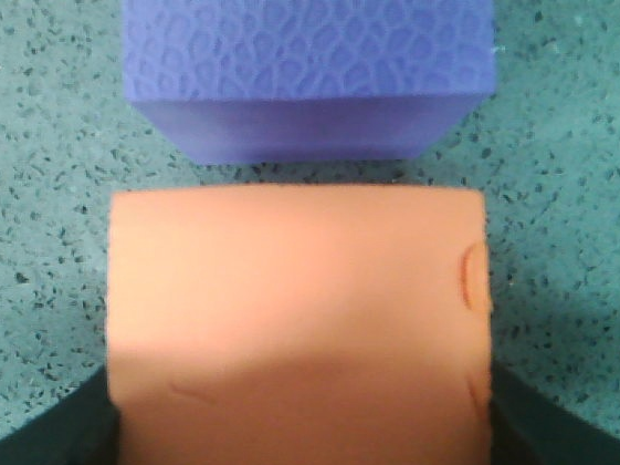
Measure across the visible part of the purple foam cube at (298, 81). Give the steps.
Real size ≈ 6.0 cm
Endpoints: (124, 81), (494, 81)
Apparent size = 494 - 124 = 370 px
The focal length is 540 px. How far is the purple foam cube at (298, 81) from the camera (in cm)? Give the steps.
Distance = focal length * real size / apparent size = 540 * 6.0 / 370 = 8.8 cm
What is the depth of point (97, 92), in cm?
14.9
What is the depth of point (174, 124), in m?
0.10
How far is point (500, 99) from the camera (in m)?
0.15
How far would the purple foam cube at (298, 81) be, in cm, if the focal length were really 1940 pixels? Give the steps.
Distance = focal length * real size / apparent size = 1940 * 6.0 / 370 = 31.5 cm
